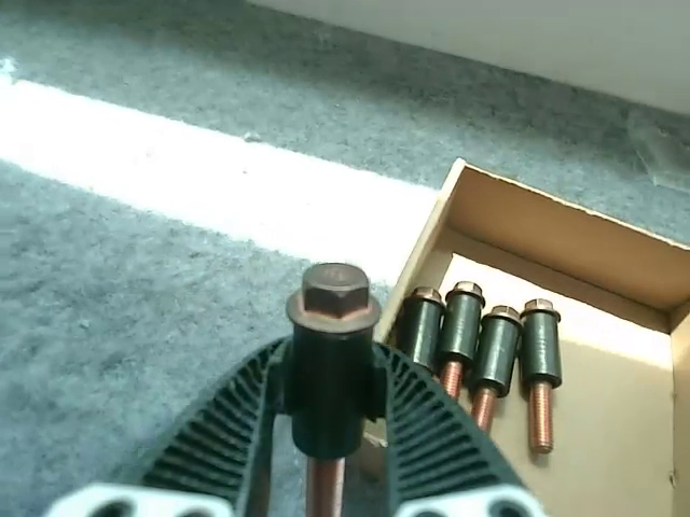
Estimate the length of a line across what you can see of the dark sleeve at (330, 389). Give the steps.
Actual span ≈ 2.1 cm
Opposite edges: (284, 389), (373, 389)
Span in the image = 373 − 284 = 89 px
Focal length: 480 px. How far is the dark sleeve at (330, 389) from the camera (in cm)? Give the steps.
Distance from the camera = focal length × actual span ÷ span in the image = 480 × 2.1 ÷ 89 = 11.3 cm
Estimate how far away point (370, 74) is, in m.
0.389
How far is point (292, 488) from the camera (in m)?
0.195
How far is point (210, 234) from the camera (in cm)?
26.7
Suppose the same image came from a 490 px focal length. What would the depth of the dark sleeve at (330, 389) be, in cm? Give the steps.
Distance from the camera = focal length × actual span ÷ span in the image = 490 × 2.1 ÷ 89 = 11.6 cm
